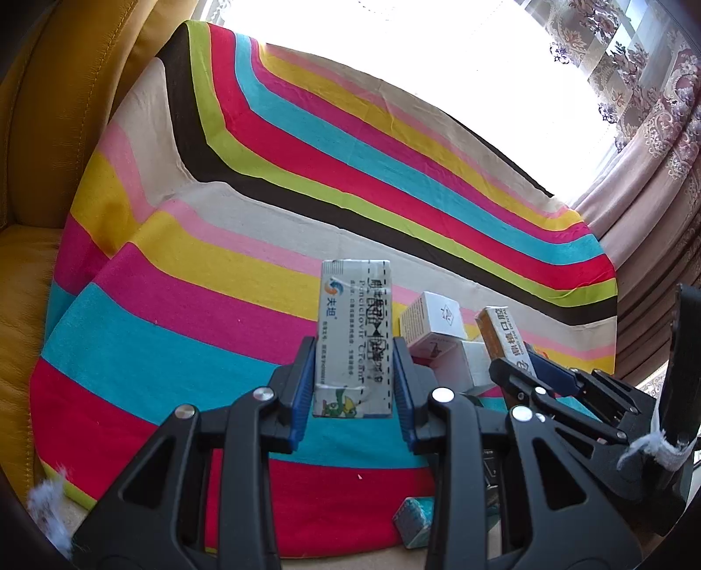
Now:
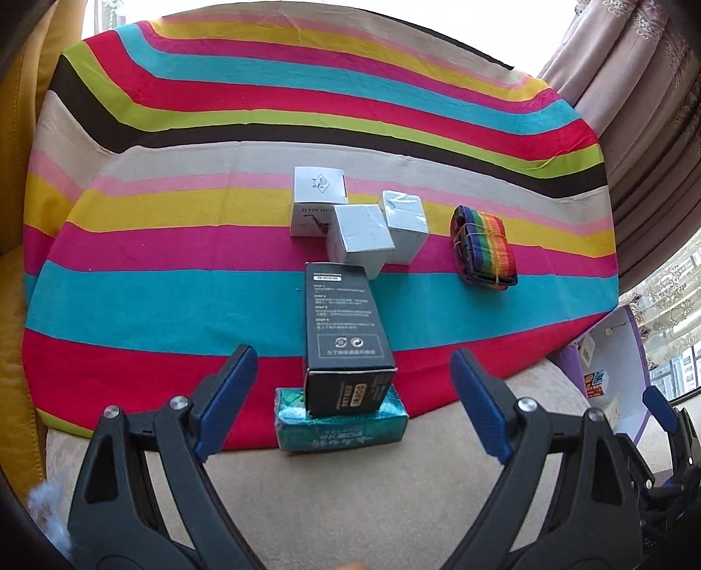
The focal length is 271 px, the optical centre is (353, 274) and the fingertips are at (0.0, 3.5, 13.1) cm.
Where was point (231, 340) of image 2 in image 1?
[354, 453]
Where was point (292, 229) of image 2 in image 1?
[411, 349]
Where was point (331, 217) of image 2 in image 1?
[455, 349]
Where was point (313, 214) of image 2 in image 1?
[437, 342]
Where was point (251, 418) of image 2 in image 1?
[371, 524]
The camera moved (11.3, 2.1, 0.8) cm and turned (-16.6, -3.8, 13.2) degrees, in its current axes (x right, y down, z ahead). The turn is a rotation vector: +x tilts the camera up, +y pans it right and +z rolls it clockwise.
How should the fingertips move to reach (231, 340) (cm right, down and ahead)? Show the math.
Match in image 1: (354, 453)
Lens distortion: too large to triangulate
Depth ≈ 16.3 cm
Right of the camera ≈ -8.1 cm
Down from the camera ≈ 4.4 cm
From the fingertips = (right, down, depth) - fingertips = (-8.1, 4.4, 16.3) - (0.0, 3.5, 13.1) = (-8.1, 0.9, 3.2) cm
Would closing now pinch that exact spot? no
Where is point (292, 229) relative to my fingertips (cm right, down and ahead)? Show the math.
Match in image 1: (411, 349)
Lens distortion: small
Corrected for the turn = (411, 349) rotated by (16.6, 3.8, -13.2) degrees = (435, 253)
Shift in x = 435 - 292 = 143 px
Pixels from centre = 435 - 353 = 82 px
Depth = (focal length * move right - pixels from centre * move ahead) / shift = (271 * 11.3 - 82 * 0.8) / 143 = (3062.3 - 65.6) / 143 = 2996.7 / 143 = 21.0 cm
Right of the camera ≈ -4.9 cm
Down from the camera ≈ -3.6 cm
From the fingertips = (right, down, depth) - fingertips = (-4.9, -3.6, 21.0) - (0.0, 3.5, 13.1) = (-4.9, -7.1, 7.9) cm
Would closing now pinch that exact spot? no
